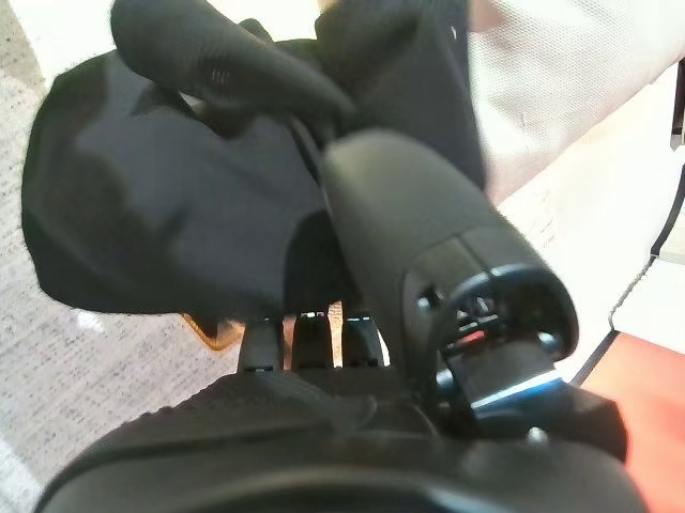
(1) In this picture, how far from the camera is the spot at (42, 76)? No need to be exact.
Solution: 0.49m
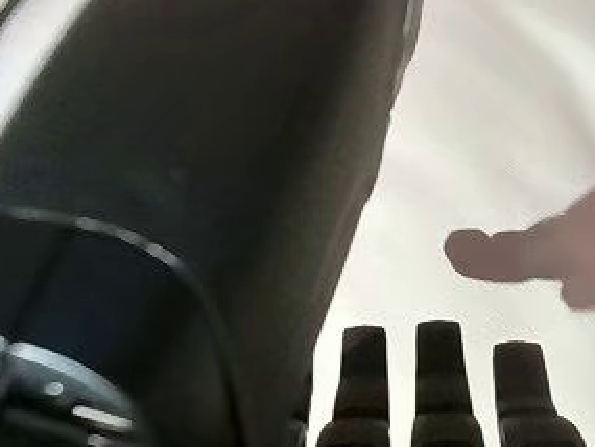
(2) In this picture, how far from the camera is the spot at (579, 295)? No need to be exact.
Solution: 0.31m
